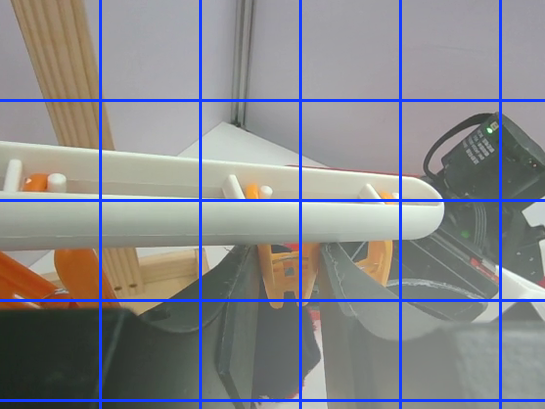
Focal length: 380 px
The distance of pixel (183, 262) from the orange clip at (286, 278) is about 45.1 cm.
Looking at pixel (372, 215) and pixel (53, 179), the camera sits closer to pixel (53, 179).
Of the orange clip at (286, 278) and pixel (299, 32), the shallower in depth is the orange clip at (286, 278).
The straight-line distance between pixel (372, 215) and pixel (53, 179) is 9.0 cm.
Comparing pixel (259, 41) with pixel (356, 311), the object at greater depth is pixel (259, 41).
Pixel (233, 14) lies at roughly 77.8 cm from the camera.
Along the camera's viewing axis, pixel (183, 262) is 56.9 cm out.
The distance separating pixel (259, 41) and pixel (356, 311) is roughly 83.0 cm.
